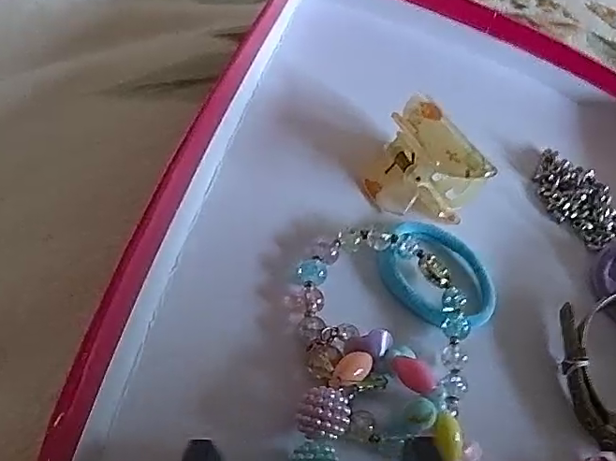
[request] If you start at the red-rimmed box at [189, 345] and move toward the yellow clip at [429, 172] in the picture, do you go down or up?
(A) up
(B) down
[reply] A
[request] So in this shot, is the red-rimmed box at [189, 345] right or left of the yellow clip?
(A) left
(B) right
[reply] A
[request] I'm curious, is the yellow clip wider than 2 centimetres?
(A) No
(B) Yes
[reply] B
